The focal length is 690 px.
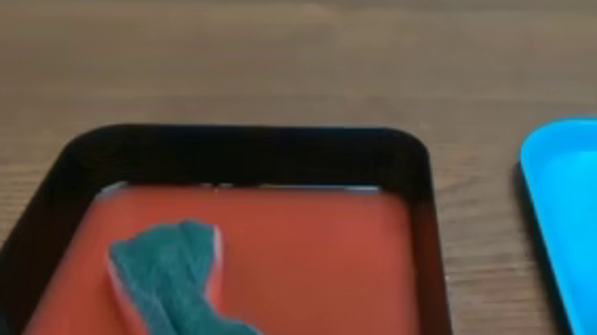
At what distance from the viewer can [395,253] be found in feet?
1.11

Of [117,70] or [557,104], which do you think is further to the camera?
[117,70]

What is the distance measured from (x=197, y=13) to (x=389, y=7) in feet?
0.55

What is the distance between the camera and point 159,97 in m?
0.48

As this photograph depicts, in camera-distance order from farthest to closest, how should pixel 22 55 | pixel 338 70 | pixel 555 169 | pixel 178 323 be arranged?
pixel 22 55, pixel 338 70, pixel 555 169, pixel 178 323

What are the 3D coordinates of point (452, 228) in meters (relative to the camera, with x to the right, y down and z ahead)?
(0.080, 0.031, 0.357)

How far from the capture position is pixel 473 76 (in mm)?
484

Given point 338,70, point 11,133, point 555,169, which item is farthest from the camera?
point 338,70

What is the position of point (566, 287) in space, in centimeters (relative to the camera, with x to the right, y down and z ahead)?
(12.0, 5.3, 30.4)

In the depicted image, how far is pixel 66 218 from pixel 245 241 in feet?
0.29

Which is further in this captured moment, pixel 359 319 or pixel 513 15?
pixel 513 15

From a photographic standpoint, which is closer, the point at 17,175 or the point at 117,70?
the point at 17,175

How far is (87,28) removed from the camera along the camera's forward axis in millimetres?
571

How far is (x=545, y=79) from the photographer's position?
48.1 cm

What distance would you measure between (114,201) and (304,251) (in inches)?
4.26

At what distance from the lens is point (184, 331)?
27.4cm

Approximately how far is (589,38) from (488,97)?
136mm

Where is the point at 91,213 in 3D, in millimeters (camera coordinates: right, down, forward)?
(-106, 23, 367)

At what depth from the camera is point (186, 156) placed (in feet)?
1.23

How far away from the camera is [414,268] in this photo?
0.33 meters

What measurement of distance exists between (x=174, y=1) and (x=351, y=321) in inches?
15.70

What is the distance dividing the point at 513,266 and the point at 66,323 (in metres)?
0.21

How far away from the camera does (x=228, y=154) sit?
1.215 ft
